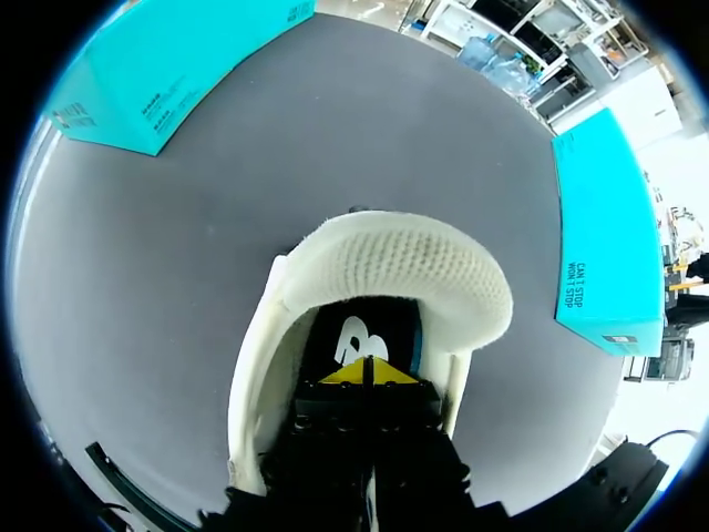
The depth of the black insole at (x=359, y=331) is 124mm.
The distance between the lens and the spot at pixel (x=349, y=348) is 124mm.
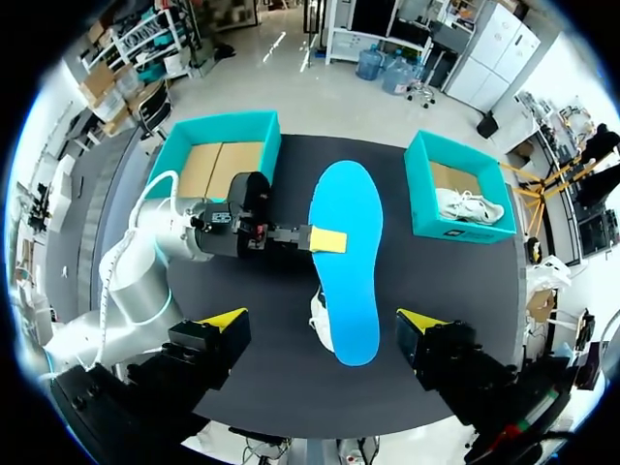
The depth of the shoe at (x=320, y=325) is 439mm.
The distance between the lens and the insole at (x=348, y=263) is 224mm.
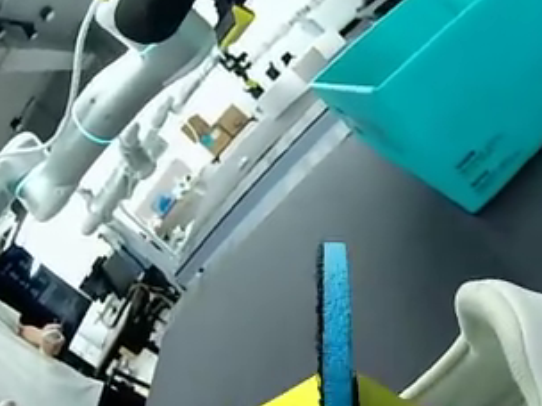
The depth of the spot at pixel (x=225, y=168) is 2263mm.
The distance between the lens and the spot at pixel (x=218, y=139) is 4552mm.
